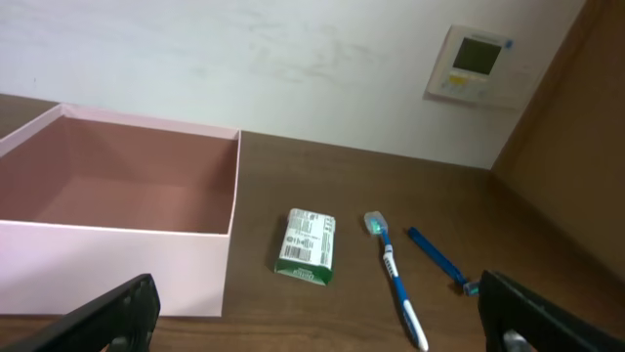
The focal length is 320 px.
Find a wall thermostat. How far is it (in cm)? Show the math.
Position in the image: (472, 74)
Edges: (473, 102), (489, 34)
Size in the image = sqrt((489 - 473)^2 + (102 - 34)^2) = 70 px
Real size: about 12.5 cm
Distance from the camera = focal length * real size / size in the image = 320 * 12.5 / 70 = 57.1 cm
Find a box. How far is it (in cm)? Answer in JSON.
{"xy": [118, 180], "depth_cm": 39.5}
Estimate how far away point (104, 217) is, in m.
0.337
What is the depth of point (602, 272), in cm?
46.1
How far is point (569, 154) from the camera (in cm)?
56.5
